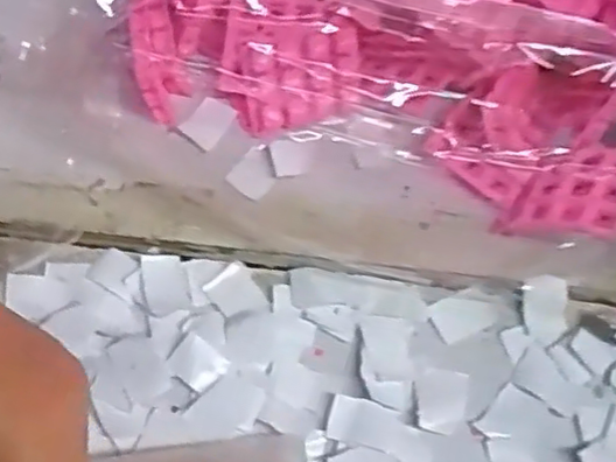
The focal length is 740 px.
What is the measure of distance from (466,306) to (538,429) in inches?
2.46

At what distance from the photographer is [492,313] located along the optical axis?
0.386 meters

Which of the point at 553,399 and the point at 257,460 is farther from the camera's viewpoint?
the point at 553,399

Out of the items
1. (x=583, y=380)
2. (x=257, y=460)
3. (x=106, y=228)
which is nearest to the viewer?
(x=257, y=460)

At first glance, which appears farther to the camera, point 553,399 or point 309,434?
point 553,399

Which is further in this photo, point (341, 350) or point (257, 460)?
point (341, 350)

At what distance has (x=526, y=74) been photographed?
0.386m

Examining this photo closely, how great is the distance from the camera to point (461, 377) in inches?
14.49

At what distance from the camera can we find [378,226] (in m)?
0.375

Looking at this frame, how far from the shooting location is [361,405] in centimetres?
34.7

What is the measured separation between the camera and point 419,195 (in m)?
0.392

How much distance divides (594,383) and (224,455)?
0.592 ft

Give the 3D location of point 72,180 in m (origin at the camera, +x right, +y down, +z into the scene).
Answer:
(-0.115, -0.025, 0.348)

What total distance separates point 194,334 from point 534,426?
0.160 m

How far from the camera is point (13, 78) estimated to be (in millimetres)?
368

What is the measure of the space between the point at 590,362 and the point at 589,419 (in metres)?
0.027

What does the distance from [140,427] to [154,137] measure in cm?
14.3

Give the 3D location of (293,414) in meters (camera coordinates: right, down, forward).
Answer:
(-0.008, 0.082, 0.340)

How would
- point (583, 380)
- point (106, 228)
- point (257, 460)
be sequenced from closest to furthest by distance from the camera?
point (257, 460) → point (106, 228) → point (583, 380)

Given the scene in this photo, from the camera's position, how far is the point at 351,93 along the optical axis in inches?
15.07

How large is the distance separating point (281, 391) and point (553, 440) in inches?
4.89

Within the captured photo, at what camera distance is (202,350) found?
0.336 m

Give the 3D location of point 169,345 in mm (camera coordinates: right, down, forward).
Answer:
(-64, 53, 335)
